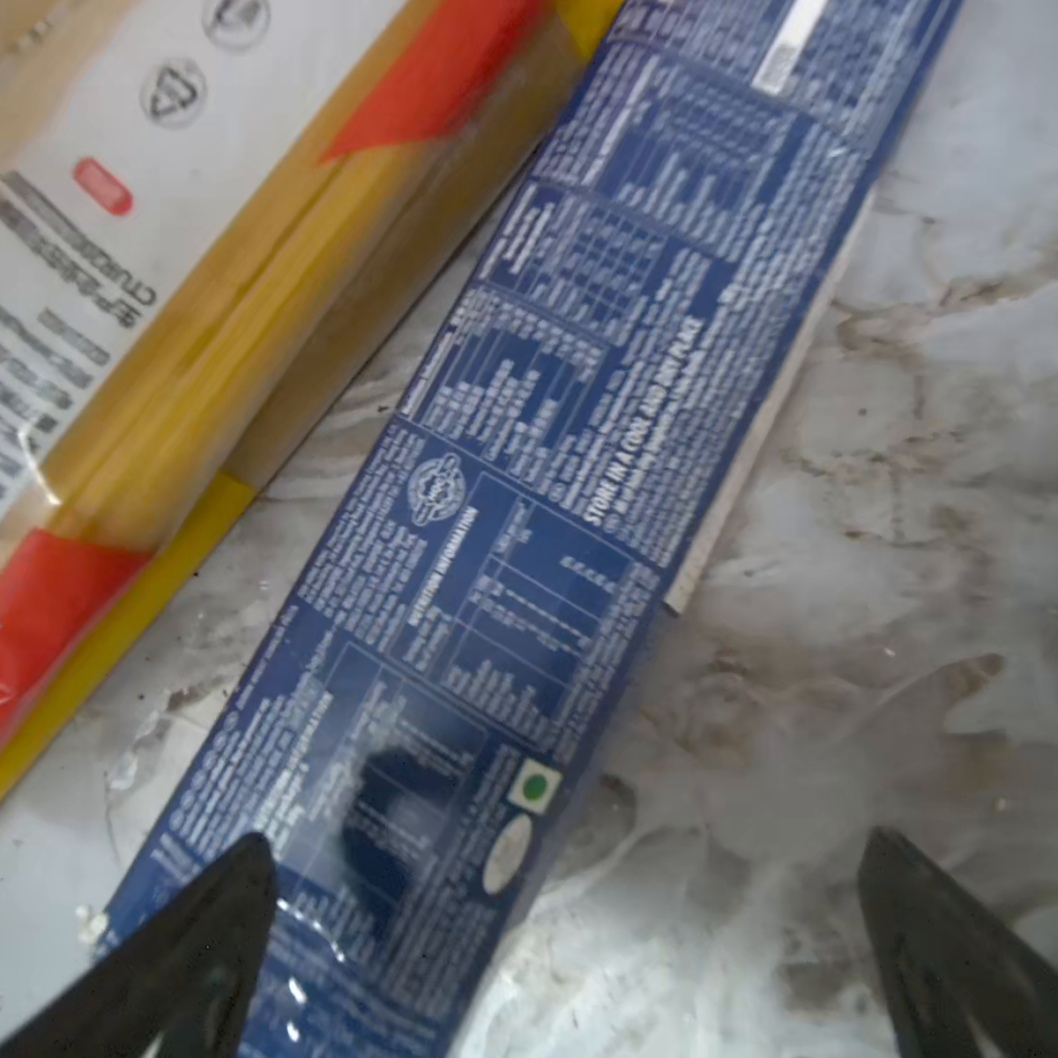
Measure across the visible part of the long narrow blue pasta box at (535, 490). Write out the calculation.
Physical size ≈ 6.5 cm
Edge pixels: (396, 411), (678, 571)
Size in pixels = sqrt((678 - 396)^2 + (571 - 411)^2) = 324 px
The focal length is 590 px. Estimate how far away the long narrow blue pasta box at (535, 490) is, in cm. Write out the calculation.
Depth = focal length * physical size / size in pixels = 590 * 6.5 / 324 = 11.8 cm
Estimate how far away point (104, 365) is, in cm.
9.5
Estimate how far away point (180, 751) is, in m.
0.147
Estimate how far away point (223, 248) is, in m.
0.097
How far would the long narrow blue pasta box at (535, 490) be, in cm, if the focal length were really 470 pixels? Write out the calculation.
Depth = focal length * physical size / size in pixels = 470 * 6.5 / 324 = 9.4 cm
